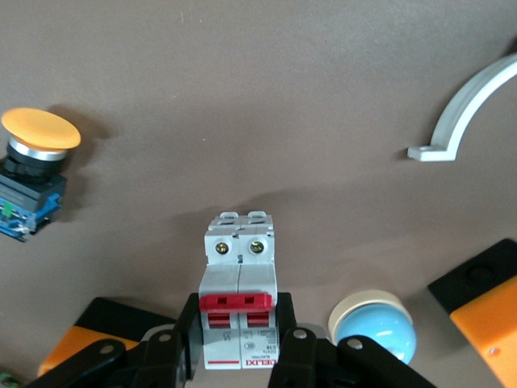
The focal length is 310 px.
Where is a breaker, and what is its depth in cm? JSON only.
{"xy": [237, 288], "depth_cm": 14.1}
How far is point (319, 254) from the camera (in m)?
0.236
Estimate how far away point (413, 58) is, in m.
0.190
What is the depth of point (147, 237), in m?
0.230
